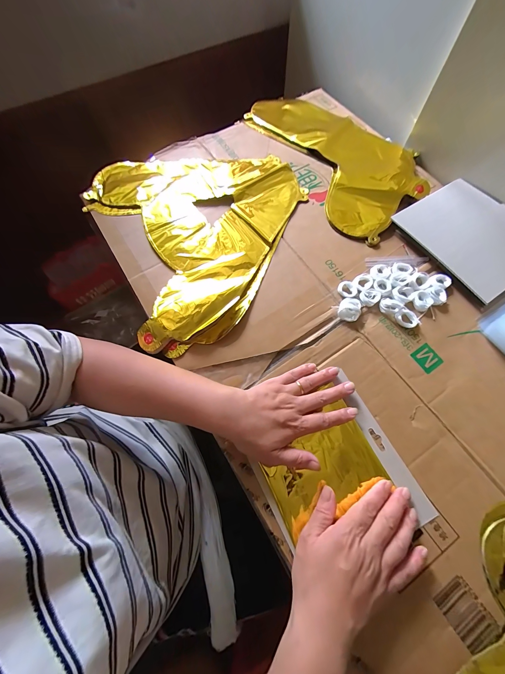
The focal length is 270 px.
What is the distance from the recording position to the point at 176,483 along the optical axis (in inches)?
16.04

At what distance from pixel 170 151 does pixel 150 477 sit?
606mm

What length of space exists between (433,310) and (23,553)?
0.51 meters

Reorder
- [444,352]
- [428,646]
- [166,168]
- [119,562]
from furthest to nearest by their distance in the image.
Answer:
1. [166,168]
2. [444,352]
3. [428,646]
4. [119,562]

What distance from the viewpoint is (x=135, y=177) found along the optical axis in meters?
0.50

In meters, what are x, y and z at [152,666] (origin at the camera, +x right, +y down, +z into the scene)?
(-0.199, 0.656, 0.531)

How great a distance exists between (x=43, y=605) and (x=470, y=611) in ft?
1.29

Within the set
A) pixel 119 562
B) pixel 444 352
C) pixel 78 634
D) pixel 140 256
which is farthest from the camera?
pixel 140 256

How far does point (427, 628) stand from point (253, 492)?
213 mm

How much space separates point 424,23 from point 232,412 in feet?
5.30

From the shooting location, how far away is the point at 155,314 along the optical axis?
1.254 feet

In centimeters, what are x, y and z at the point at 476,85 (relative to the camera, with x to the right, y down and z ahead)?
(36.2, -40.5, 43.1)

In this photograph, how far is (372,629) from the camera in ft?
0.89

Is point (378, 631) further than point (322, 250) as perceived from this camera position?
No

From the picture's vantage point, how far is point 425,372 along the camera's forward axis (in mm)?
362

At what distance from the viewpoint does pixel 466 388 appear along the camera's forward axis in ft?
1.15

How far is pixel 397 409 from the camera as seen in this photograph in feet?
1.13

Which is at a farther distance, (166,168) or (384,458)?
(166,168)

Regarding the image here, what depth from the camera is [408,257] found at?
17.15 inches

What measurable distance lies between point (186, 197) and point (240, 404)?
38.4 cm

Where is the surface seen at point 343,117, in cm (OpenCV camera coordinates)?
(19.6, -47.0, 57.3)

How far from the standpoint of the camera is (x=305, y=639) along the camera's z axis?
23.2 centimetres

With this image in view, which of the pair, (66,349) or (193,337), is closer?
(66,349)
